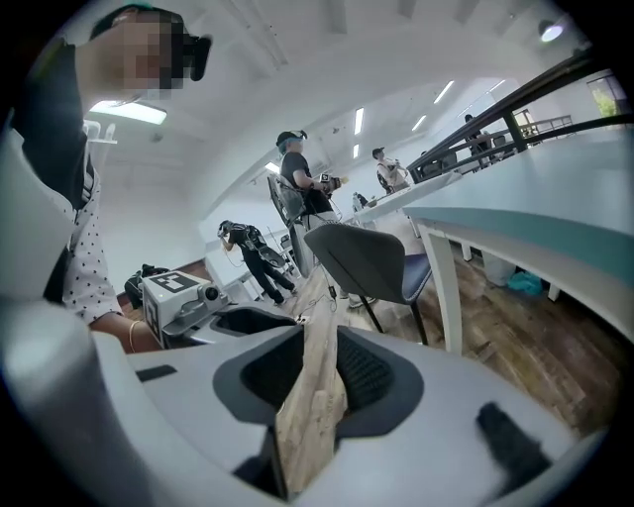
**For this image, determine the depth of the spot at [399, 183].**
Roughly 256 cm.

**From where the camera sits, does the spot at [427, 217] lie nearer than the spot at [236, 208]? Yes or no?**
yes

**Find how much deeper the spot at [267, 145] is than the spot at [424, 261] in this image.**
Roughly 121 cm farther from the camera.

